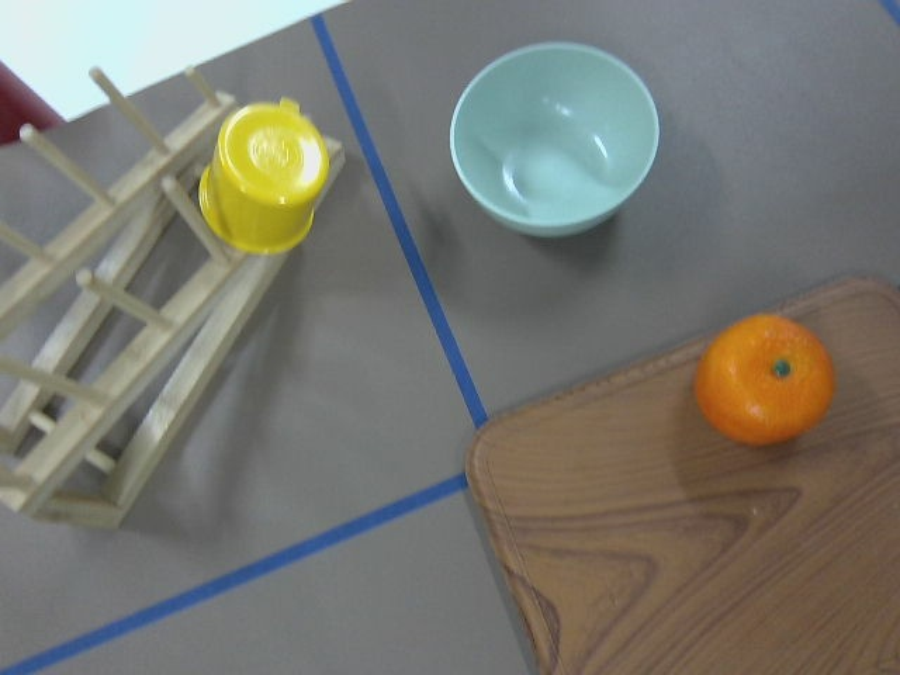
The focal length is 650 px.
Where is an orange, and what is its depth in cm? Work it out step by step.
Pixel: (764, 383)
Edges: (735, 323), (792, 436)
Apparent size = √((792 - 735)² + (436 - 323)²) = 127 px
Physical size ≈ 6.8 cm
Depth = focal length · physical size / apparent size = 650 · 6.8 / 127 = 34.8 cm
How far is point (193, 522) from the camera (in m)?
0.436
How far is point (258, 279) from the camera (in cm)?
46.1
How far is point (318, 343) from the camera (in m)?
0.463
